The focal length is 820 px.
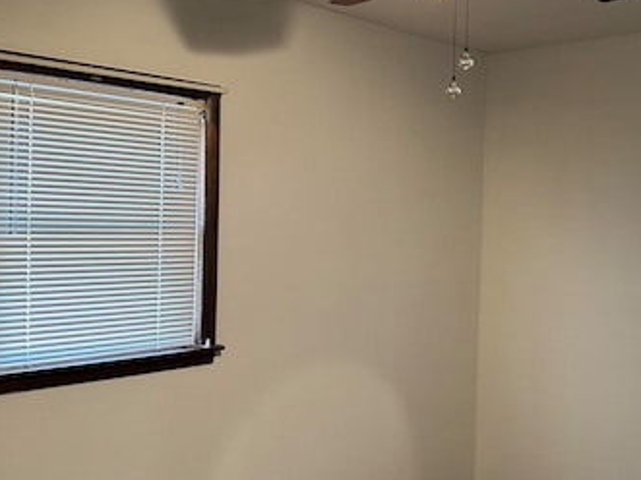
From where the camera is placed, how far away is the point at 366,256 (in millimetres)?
3909

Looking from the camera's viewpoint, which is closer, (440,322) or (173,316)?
(173,316)

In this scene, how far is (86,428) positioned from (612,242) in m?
2.50

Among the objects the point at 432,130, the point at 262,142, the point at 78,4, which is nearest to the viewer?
the point at 78,4

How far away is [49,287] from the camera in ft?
9.51

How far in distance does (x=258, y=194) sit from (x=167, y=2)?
0.82 meters

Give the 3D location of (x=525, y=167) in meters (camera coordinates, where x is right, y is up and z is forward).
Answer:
(1.09, 0.39, 4.28)

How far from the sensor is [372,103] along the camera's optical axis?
3.92m

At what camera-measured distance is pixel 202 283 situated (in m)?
3.30

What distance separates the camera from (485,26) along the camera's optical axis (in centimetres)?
380

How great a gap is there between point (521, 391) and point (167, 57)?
247 centimetres

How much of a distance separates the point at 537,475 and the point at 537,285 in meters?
1.00

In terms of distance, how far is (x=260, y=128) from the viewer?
3.47 metres

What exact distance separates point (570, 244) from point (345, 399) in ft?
4.53

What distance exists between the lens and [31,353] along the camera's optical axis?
287 cm

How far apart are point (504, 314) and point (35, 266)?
2.48m

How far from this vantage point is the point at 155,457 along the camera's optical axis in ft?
10.5

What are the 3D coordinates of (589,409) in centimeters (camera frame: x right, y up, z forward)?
(134, -85, 399)

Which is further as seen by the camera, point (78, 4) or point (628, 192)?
point (628, 192)

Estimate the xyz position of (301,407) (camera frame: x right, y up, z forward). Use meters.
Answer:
(-0.08, -0.74, 3.65)

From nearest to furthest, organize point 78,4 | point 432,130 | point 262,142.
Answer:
1. point 78,4
2. point 262,142
3. point 432,130

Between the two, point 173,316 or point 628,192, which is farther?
point 628,192

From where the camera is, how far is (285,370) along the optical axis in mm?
3595
